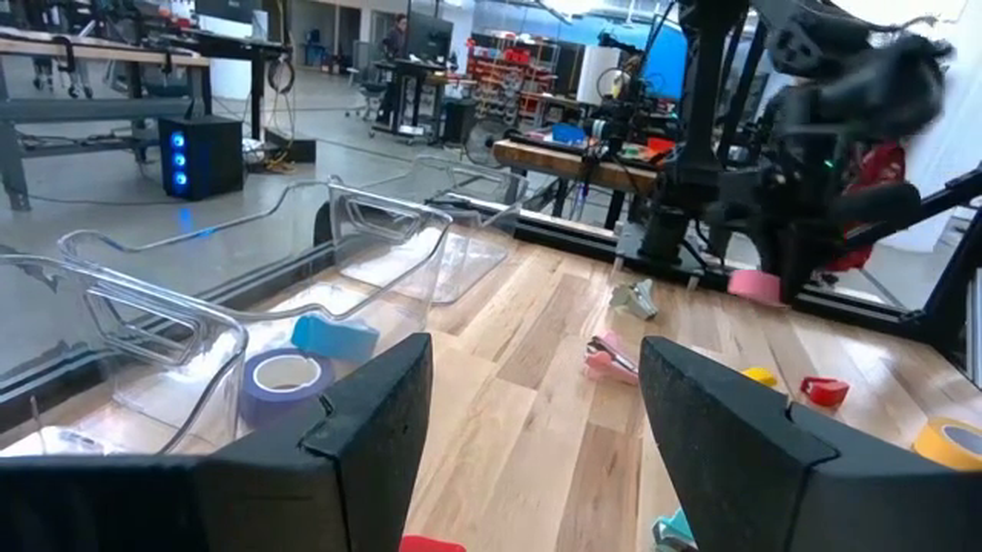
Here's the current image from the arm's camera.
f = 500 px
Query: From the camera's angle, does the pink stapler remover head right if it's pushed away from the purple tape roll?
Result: Yes
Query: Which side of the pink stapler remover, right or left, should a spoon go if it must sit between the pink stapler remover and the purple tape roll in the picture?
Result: Left
